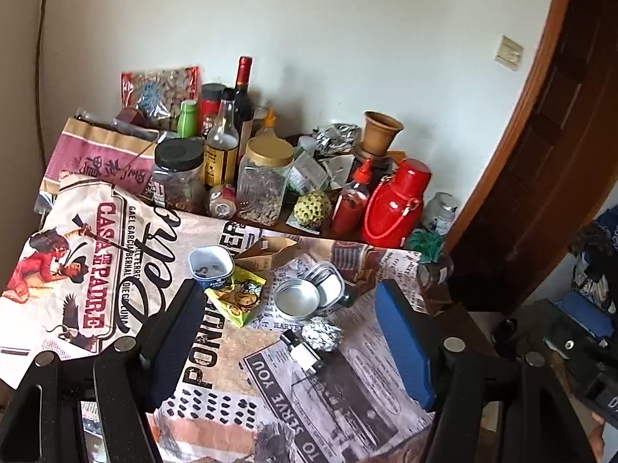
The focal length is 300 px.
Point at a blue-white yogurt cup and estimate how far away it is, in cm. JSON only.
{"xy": [210, 267], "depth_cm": 46.0}
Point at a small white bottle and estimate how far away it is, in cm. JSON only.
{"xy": [303, 351], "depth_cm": 37.9}
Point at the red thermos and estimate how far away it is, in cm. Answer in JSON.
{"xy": [395, 205], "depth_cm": 52.4}
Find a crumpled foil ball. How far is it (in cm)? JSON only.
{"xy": [321, 332], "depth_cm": 39.3}
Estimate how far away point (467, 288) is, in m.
1.614
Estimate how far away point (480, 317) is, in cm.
135.3
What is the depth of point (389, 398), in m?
0.356
